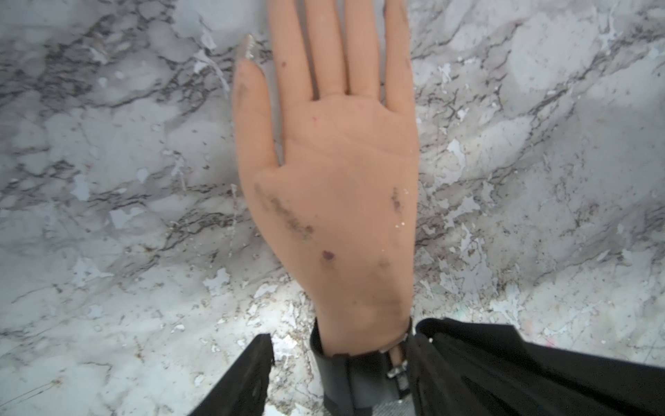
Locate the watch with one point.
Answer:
(338,378)

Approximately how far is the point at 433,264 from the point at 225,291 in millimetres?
132

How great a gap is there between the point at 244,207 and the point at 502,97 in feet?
0.571

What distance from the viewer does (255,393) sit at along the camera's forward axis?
78 mm

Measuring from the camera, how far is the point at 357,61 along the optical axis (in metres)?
0.112

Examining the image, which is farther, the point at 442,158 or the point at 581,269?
the point at 581,269

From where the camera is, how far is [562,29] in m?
0.151

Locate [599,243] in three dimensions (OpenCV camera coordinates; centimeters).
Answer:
(19.3, 2.1, 17.0)

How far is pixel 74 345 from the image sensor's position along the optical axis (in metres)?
0.131

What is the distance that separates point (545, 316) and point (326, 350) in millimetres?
169

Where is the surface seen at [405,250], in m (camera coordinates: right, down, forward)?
(0.032, 0.016, 0.105)

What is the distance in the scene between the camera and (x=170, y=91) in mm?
126

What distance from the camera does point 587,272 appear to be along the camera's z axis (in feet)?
0.561

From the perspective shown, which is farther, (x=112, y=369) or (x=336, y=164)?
(x=112, y=369)

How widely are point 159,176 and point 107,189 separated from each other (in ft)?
0.089

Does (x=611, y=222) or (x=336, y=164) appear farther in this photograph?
(x=611, y=222)

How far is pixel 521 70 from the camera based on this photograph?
150 millimetres

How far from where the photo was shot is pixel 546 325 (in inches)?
6.71
